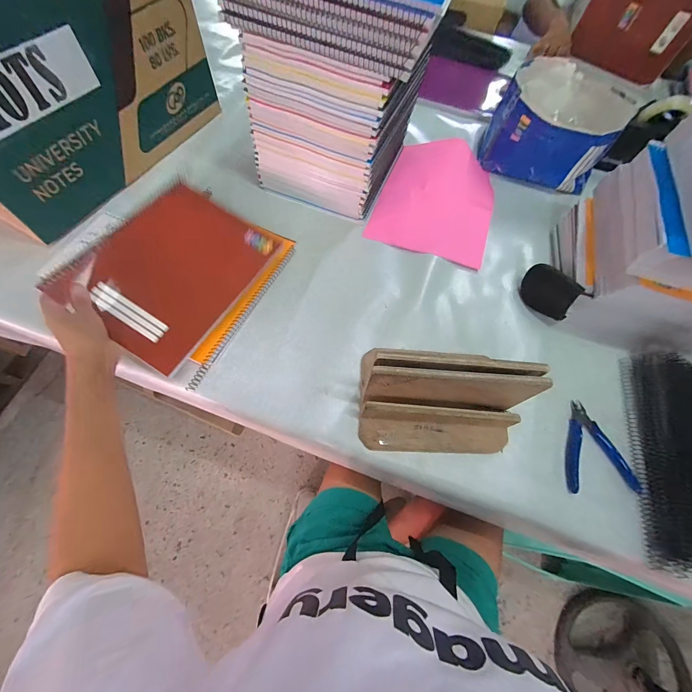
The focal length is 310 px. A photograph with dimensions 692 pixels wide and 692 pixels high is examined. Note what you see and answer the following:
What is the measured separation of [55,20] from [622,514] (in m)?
0.920

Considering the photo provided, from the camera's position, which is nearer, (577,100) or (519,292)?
(519,292)

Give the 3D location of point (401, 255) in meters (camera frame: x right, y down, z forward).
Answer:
(0.097, -0.157, 0.543)

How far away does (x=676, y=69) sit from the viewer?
0.727 metres

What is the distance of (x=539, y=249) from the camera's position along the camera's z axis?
0.574 meters

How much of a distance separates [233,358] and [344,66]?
0.403 m

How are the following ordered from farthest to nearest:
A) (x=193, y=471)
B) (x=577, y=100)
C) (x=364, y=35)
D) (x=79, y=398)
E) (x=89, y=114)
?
(x=193, y=471), (x=577, y=100), (x=89, y=114), (x=364, y=35), (x=79, y=398)

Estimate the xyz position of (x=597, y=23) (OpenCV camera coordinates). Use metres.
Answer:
(0.593, -0.759, 0.739)

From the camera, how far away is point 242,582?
960mm

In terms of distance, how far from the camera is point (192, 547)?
100.2cm

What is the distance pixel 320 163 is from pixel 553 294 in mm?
419

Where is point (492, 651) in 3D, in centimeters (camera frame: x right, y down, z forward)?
(11.8, 24.7, 25.3)

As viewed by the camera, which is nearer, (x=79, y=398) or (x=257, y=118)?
(x=79, y=398)

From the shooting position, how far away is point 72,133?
0.447m

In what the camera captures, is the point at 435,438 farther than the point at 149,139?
No

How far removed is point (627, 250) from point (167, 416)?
1.284 m

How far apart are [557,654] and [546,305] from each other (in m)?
1.106

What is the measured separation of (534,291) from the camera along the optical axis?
501mm

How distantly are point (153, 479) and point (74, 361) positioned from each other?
929 mm

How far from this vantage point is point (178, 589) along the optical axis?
96.0 centimetres

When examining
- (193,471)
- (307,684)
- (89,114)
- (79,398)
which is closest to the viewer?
(307,684)

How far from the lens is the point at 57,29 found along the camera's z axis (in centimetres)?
38.4

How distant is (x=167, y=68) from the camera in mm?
514
